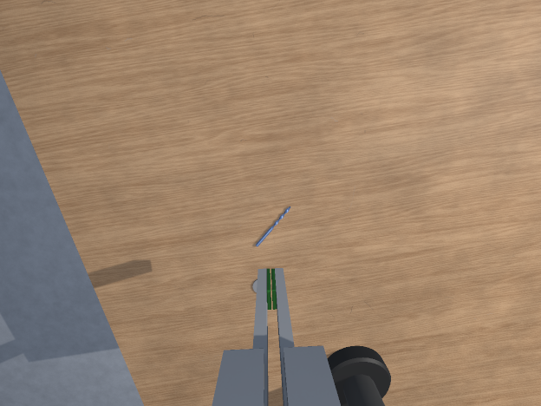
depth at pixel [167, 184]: 9.0 inches
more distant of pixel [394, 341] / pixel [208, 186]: Pixel [394, 341]
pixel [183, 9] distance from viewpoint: 7.5 inches
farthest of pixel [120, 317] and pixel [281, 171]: Pixel [120, 317]
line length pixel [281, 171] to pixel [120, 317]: 10.5 inches
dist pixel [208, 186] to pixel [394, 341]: 12.4 inches
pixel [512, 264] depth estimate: 10.6 inches
